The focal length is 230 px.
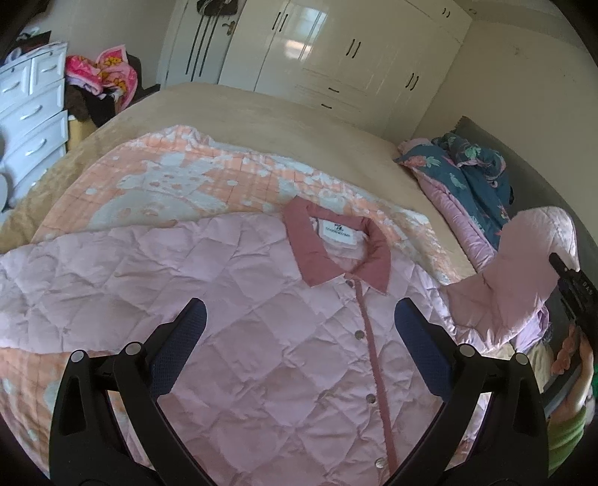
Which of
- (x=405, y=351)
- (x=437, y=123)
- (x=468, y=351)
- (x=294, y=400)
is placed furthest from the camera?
(x=437, y=123)

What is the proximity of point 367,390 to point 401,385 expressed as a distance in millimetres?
66

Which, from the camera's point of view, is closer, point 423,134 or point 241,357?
point 241,357

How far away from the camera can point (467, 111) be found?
1668 mm

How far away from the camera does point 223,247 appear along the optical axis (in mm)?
326

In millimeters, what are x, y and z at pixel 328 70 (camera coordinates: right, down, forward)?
(308, -1752, 1929)

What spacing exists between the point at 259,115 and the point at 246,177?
57.9cm

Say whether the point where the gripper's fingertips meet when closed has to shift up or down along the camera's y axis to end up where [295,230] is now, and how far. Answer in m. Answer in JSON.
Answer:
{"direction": "up", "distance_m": 0.048}

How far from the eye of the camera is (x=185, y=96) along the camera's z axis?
0.844 metres

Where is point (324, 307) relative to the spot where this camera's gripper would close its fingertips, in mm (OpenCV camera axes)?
(37, 68, 201)

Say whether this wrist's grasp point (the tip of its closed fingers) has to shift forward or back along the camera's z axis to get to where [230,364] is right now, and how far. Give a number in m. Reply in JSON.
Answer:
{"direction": "forward", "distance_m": 0.087}

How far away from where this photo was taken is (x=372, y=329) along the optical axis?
333 millimetres

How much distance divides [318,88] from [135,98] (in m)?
1.824

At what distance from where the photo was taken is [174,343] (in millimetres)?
74

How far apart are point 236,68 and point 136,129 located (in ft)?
6.347

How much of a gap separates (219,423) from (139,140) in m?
0.608

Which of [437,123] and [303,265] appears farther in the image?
[437,123]

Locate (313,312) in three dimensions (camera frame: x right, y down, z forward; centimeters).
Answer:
(2.0, 10.6, 31.7)

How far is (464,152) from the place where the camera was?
3.263 feet

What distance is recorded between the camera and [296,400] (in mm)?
215

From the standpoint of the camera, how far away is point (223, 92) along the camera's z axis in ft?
3.491

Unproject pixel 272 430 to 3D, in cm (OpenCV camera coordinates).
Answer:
(-2.8, 20.2, 17.8)

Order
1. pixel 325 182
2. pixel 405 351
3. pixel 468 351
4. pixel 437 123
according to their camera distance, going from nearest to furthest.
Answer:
pixel 468 351
pixel 405 351
pixel 325 182
pixel 437 123

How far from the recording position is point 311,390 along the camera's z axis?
23.0 cm

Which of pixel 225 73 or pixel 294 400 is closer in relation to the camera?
pixel 294 400

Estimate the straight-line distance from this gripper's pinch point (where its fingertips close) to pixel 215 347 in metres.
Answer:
0.158

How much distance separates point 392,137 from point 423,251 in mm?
2462
